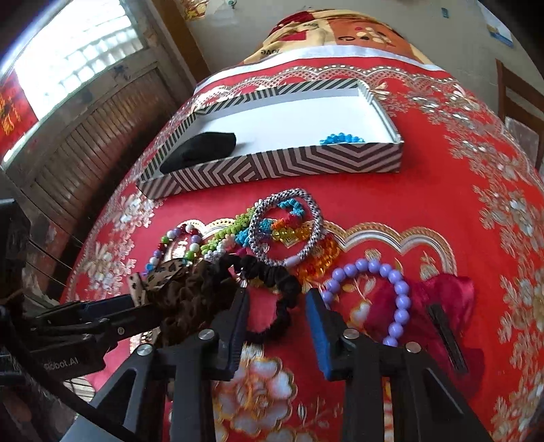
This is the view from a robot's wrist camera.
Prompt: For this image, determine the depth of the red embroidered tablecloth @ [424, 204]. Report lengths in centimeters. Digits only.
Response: 15.2

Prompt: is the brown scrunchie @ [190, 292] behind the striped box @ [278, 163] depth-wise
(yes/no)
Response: No.

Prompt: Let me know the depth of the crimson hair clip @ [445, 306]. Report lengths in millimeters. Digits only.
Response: 96

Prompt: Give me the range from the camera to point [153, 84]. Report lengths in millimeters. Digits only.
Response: 497

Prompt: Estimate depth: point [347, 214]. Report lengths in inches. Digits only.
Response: 6.7

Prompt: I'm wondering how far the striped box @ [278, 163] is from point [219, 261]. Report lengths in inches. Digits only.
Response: 4.3

